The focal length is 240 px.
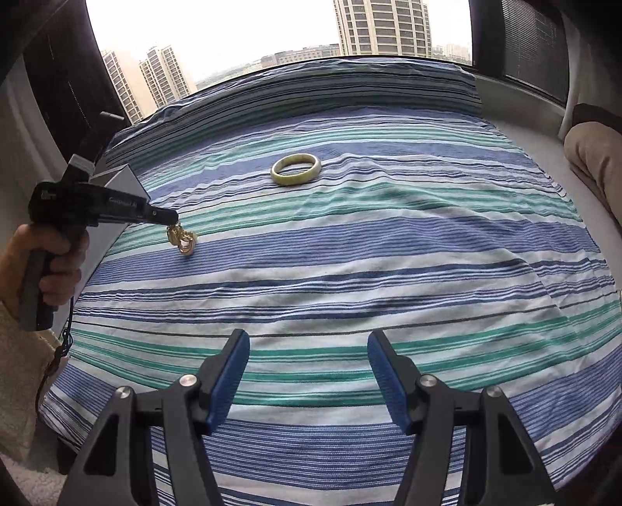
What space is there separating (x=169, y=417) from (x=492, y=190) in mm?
385

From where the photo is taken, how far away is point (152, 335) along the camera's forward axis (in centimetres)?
21.4

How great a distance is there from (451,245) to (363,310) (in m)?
0.117

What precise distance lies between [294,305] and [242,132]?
1.618 feet

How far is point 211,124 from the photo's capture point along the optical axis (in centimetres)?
51.0

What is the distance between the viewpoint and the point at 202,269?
10.04 inches

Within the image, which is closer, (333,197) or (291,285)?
(291,285)

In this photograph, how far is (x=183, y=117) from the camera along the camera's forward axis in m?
0.490

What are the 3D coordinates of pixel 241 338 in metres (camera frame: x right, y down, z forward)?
(-0.032, 0.033, 0.108)

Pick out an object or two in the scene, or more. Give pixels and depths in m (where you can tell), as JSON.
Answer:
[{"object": "bangle", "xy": [296, 169]}, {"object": "gold jewelry", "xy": [182, 238], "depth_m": 0.259}]

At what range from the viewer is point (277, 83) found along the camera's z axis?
446 mm

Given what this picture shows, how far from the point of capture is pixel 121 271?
0.953 ft

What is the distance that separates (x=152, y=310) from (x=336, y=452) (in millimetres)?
240

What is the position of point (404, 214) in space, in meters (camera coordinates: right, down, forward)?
(0.104, -0.060, 0.244)

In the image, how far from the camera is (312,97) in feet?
1.538

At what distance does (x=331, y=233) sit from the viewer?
0.814ft

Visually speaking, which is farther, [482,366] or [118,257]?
[118,257]

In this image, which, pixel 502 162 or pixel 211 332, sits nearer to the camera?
pixel 211 332
